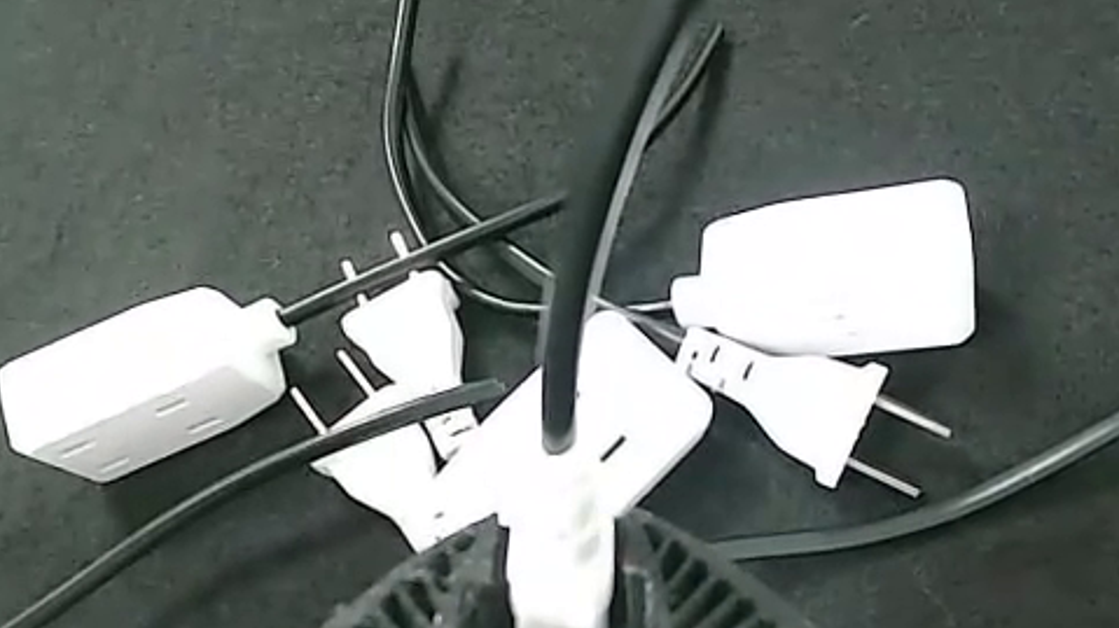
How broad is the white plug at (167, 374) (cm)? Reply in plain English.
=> I'd put it at 3.0 centimetres.
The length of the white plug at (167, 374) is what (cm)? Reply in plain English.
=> My estimate is 5.6 centimetres.
